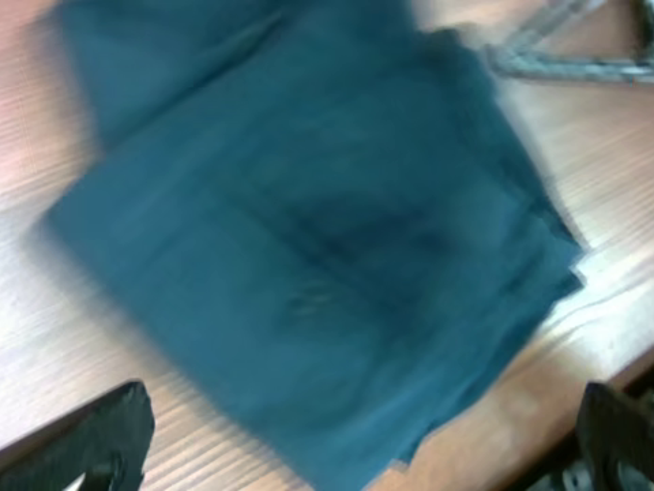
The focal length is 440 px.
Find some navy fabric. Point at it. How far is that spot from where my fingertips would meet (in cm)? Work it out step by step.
Where the fingertips would meet: at (364, 403), depth ≈ 9.5 cm
Navy fabric: at (308, 218), depth ≈ 27.9 cm
Ahead = object depth - fingertip depth = 27.9 - 9.5 = 18.4 cm
Right of the fingertips ≈ -3.7 cm
Down from the fingertips ≈ -5.1 cm
Distance = sqrt(ahead^2 + right^2 + down^2) = sqrt(18.4^2 + (-3.7)^2 + (-5.1)^2) = 19.4 cm
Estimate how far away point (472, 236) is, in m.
0.33
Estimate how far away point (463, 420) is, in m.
0.34
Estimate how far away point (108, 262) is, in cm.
23.9
